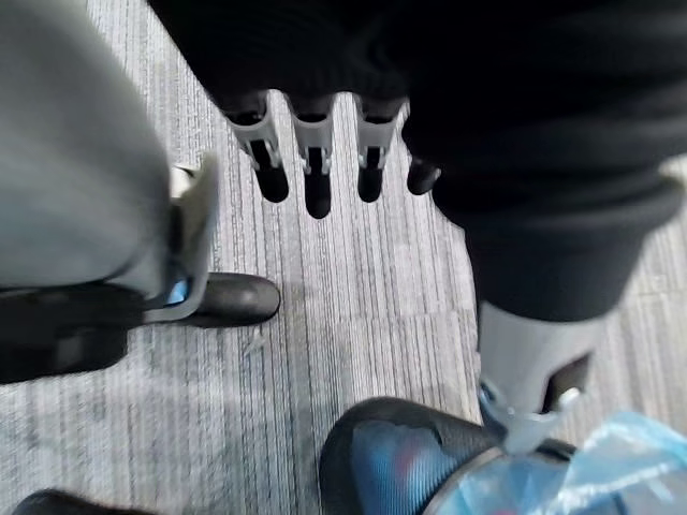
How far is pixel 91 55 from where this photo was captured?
0.227ft

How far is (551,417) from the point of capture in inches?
2.56

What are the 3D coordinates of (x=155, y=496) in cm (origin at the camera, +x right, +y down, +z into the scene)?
(-20.7, 23.7, 33.8)

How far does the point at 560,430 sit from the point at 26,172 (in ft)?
2.06

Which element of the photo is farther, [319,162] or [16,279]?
[319,162]

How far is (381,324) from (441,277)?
117 millimetres

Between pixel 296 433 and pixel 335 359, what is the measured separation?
0.09 meters

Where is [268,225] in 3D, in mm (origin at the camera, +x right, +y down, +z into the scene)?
(-108, -53, 413)

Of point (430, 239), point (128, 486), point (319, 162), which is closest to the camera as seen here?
point (319, 162)

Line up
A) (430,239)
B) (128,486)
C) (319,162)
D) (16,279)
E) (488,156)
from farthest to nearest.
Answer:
(430,239)
(128,486)
(319,162)
(16,279)
(488,156)

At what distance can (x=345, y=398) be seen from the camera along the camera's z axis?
0.41 metres

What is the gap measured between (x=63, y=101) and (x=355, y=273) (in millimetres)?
380

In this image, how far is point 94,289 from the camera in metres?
0.10

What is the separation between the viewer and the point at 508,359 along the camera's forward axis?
6.3 centimetres

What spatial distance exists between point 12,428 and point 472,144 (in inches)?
18.77

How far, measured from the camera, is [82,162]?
0.07m

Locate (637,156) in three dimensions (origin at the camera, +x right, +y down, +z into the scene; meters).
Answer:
(0.034, -0.014, 0.040)

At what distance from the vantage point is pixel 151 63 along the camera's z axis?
0.40 meters

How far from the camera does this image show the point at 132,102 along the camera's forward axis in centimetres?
8.7

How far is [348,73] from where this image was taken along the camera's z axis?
64 mm

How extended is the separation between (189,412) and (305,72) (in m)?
0.39

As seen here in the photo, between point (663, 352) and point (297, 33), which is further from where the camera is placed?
point (663, 352)

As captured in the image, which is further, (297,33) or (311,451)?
(311,451)
